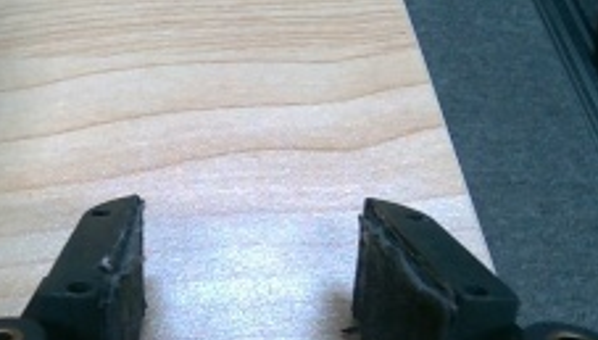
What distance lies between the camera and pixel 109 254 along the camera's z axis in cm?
7.7

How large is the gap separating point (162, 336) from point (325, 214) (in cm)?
4.5

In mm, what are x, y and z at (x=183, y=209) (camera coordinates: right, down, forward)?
(-25, 9, 123)

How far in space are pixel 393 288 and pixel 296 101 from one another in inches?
2.81

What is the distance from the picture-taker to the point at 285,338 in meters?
0.11

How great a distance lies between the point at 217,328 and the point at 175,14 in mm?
89

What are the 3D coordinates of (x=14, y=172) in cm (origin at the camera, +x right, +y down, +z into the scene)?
(-6.4, 0.0, 12.1)

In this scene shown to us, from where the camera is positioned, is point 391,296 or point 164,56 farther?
point 164,56

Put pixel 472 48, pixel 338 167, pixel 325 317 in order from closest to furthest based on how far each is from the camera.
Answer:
pixel 325 317
pixel 338 167
pixel 472 48

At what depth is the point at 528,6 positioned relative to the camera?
3.467 ft

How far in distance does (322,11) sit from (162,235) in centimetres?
8.1

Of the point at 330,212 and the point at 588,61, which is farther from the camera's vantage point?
the point at 588,61

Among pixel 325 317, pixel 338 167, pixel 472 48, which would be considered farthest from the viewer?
pixel 472 48

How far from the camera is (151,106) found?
0.452 ft

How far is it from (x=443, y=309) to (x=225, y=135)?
0.254 ft

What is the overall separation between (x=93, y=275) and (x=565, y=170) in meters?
0.89

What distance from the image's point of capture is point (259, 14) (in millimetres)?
161

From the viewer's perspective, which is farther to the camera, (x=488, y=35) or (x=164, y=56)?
(x=488, y=35)

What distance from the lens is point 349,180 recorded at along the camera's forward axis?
135 mm

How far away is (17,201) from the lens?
0.385ft

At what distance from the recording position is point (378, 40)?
16.1 cm

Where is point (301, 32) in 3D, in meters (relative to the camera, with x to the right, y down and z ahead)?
(0.000, -0.036, 0.159)

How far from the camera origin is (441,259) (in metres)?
0.08
